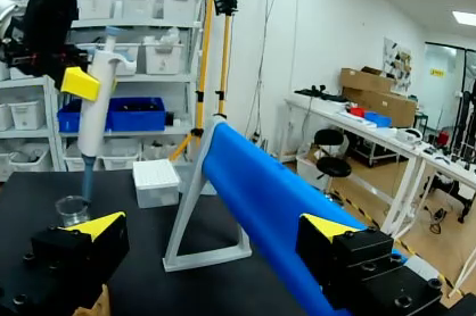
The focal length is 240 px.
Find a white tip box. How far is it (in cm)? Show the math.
Location: (155, 182)
Endpoints: (135, 186), (180, 180)
Apparent span = sqrt((180 - 135)**2 + (186 - 180)**2) = 45 px
Real span ~ 10.7 cm
Distance = focal length * real span / apparent span = 240 * 10.7 / 45 = 57.1 cm
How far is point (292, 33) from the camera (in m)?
2.554
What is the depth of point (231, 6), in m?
1.731
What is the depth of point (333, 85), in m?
2.982
